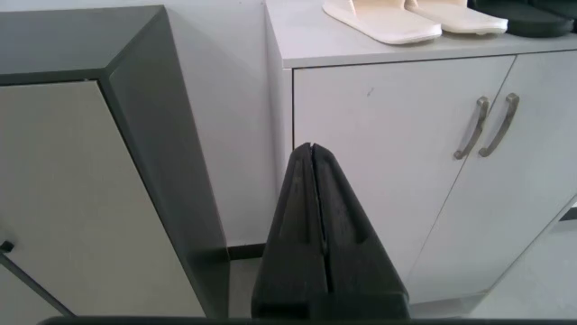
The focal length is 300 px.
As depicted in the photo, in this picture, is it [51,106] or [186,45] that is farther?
[186,45]

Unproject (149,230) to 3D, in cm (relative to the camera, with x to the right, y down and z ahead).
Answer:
(-19.7, 9.0, 41.1)

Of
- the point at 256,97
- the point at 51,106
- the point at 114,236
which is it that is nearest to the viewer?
the point at 51,106

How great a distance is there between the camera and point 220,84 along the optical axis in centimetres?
55.6

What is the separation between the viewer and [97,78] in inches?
10.33

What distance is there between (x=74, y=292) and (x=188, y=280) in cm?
19.8

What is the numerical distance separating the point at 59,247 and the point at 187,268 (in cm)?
18.1

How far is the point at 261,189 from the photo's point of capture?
0.748 metres

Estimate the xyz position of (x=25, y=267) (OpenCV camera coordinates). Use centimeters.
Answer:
(-39.8, 15.2, 43.8)

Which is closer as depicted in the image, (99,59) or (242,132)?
(99,59)

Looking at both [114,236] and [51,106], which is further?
[114,236]

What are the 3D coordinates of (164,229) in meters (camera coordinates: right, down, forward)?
(-0.175, 0.088, 0.412)

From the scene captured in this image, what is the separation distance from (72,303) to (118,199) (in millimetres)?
314

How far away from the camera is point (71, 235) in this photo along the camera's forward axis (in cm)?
40.0

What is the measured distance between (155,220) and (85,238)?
10.8 cm

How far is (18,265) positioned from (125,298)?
6.72 inches

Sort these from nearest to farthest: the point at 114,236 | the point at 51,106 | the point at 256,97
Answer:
the point at 51,106 → the point at 114,236 → the point at 256,97

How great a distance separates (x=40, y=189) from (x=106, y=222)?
0.278 feet

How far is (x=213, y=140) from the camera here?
637mm

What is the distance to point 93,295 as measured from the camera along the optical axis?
1.679 feet

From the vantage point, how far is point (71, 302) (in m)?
0.521

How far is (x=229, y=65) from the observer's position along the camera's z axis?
0.531 metres

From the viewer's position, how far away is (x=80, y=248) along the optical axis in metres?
0.422
